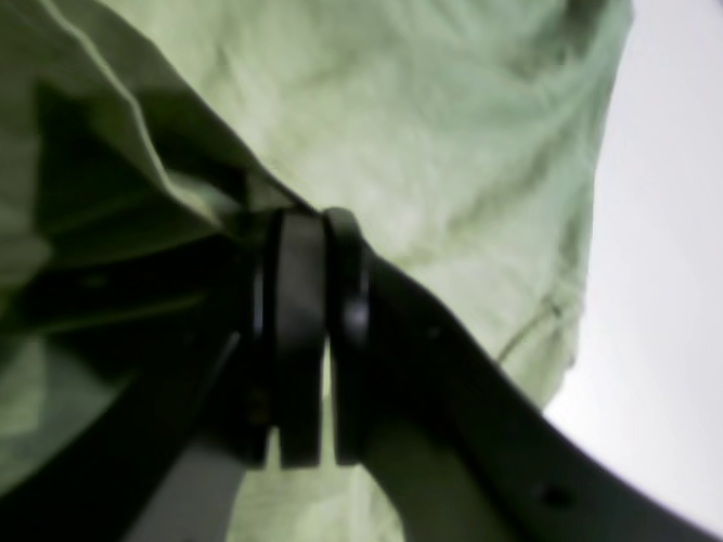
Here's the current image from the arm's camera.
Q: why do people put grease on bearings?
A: Grease cuts friction and wear so the bearing turns smoothly and lasts longer.
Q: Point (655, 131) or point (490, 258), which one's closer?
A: point (490, 258)
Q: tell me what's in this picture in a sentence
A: A dark gripper is up against a rumpled, pale green piece of fabric lying on a whitish surface, with part of the cloth lifted into folds on the left.
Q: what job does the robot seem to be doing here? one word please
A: folding
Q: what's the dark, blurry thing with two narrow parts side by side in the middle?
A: It looks like the robot's gripper, with its fingers close together.
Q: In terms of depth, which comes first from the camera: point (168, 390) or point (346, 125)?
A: point (168, 390)
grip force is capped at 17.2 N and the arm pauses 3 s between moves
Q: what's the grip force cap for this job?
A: The grip force is capped at 17.2 N.
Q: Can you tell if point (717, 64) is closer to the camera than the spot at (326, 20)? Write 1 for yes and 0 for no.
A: 0
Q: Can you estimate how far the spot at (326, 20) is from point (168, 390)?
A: 148 mm
